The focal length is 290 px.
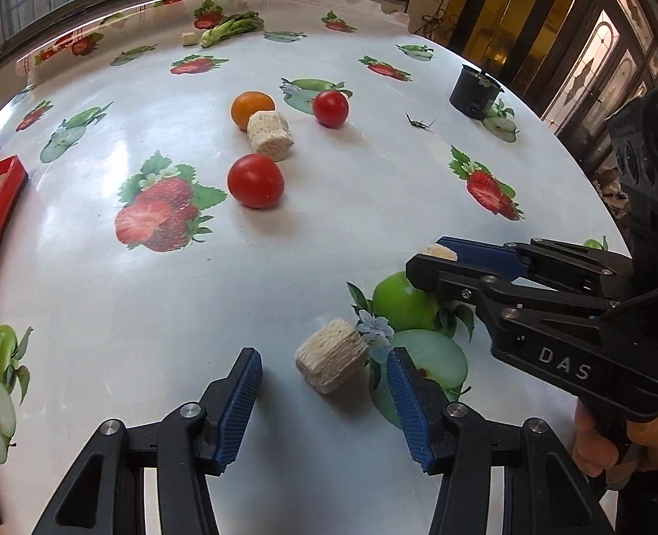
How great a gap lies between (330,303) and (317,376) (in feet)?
0.153

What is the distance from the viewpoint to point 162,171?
0.172 m

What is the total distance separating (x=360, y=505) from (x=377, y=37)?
0.718m

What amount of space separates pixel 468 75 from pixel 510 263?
29.5cm

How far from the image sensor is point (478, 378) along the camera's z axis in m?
0.140

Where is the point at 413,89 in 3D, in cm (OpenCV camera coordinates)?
(11.5, -24.0, 32.5)

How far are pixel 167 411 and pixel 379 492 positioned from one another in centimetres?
10.4

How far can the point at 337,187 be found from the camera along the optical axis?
0.625 ft

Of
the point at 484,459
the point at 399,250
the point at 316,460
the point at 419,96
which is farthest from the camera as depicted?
the point at 419,96

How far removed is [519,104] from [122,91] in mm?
544

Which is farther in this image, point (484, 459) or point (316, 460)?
point (316, 460)

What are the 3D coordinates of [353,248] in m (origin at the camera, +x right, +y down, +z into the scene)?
(0.014, -0.011, 0.167)

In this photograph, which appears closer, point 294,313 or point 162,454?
point 162,454

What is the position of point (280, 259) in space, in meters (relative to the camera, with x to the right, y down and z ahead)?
(-0.026, -0.005, 0.154)

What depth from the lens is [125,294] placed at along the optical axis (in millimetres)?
125

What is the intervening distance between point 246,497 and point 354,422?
2.41 inches

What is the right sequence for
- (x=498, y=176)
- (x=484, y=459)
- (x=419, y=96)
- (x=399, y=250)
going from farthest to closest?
(x=419, y=96), (x=498, y=176), (x=399, y=250), (x=484, y=459)

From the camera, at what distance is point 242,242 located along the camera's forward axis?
0.155m

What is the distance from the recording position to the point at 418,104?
0.978 feet

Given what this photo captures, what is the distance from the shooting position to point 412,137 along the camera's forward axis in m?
0.249

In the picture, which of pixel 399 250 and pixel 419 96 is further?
pixel 419 96

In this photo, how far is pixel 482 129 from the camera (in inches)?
12.19

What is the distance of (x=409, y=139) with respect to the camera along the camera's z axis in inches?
9.64
